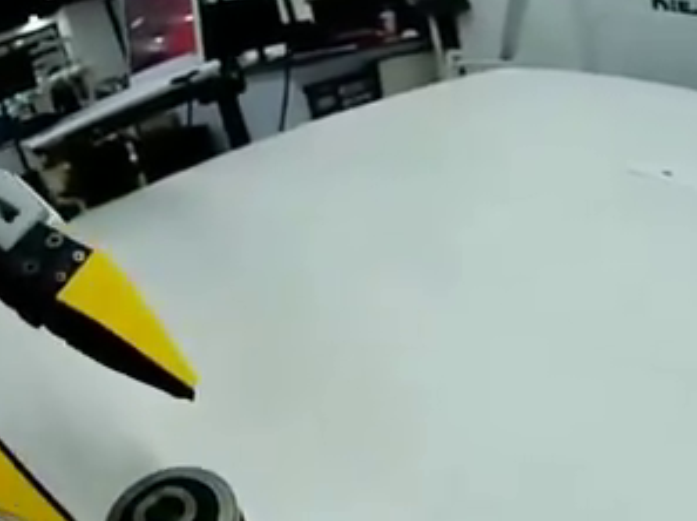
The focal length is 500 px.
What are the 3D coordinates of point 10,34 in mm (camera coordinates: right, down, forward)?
(-2911, -2236, 3454)

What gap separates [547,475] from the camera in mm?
138

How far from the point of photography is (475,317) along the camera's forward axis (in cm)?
21.4

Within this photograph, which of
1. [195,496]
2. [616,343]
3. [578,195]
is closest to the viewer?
[195,496]

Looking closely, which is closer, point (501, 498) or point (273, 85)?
point (501, 498)

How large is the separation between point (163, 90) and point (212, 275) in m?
0.35

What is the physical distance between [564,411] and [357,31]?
2366 mm

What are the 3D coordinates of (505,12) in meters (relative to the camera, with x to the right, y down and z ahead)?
(0.676, -0.961, 1.725)

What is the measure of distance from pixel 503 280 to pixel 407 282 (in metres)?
0.05

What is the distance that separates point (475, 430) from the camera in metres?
0.16

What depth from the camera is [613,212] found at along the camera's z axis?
28.2 cm

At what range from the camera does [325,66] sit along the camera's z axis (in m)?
1.79

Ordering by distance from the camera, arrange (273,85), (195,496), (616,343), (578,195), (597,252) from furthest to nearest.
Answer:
1. (273,85)
2. (578,195)
3. (597,252)
4. (616,343)
5. (195,496)

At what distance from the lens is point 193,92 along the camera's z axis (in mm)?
595

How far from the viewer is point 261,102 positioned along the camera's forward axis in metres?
1.73

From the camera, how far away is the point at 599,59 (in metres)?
1.49

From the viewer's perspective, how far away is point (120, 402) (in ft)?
0.64

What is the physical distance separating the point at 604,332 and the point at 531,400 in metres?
0.05

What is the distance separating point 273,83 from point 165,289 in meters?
1.62

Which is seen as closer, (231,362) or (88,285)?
(88,285)

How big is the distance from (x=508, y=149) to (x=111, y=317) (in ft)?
1.22

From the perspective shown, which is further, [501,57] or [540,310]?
[501,57]

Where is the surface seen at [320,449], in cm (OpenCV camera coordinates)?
(-0.8, 6.4, 16.2)
